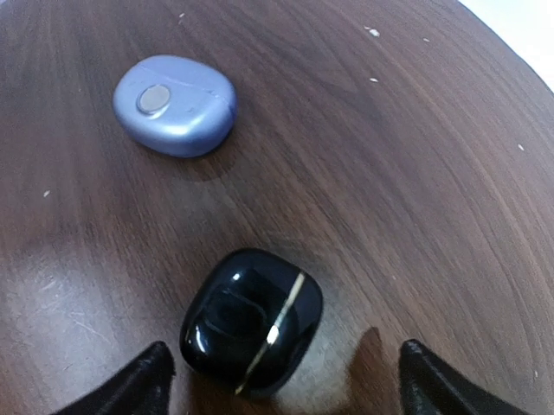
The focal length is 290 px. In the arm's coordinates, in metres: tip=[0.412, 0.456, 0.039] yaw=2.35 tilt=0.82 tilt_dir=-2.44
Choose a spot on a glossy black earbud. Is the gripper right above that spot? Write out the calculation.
Glossy black earbud: pixel (253, 317)
Where the gripper would land: (285, 362)
Error right in the image: about -0.011 m
Error up in the image: about 0.016 m
Image right, in the arm's axes = (cos(yaw), sin(yaw)) = (cos(2.35), sin(2.35)) = (-0.703, 0.711)
Image up, in the arm's axes = (-sin(yaw), cos(yaw)) = (-0.711, -0.703)
Move = error right * image right + error up * image up = -0.011 * (-0.703, 0.711) + 0.016 * (-0.711, -0.703) = (-0.004, -0.019) m
Goal = tip + move = (0.412, 0.456) + (-0.004, -0.019) = (0.408, 0.437) m
Length of the move = sqrt((-0.004)^2 + (-0.019)^2) = 0.019 m
Lined up (within 0.02 m)? 0.019 < 0.02, so yes
